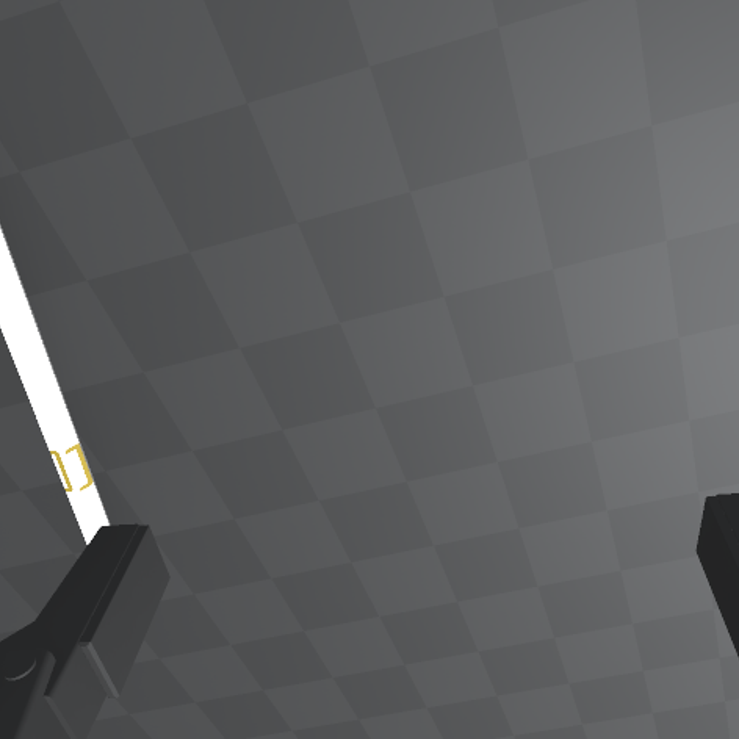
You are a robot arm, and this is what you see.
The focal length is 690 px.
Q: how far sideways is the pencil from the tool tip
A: Estimate: 3.5 in to the left.
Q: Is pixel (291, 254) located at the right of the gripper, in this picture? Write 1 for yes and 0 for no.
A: 0
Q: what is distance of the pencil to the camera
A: I'd say 6.0 in.
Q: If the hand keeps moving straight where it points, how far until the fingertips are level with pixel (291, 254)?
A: Approx. 1.5 in.
